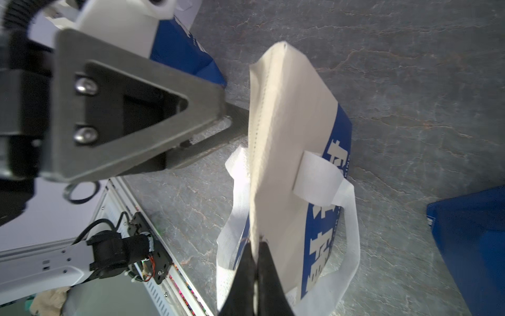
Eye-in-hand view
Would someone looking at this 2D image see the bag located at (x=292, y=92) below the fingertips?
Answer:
no
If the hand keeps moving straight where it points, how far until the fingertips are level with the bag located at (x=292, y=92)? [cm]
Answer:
2.3 centimeters
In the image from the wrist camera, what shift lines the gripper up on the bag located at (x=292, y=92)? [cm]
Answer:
1.7 centimeters right, 7.5 centimeters up
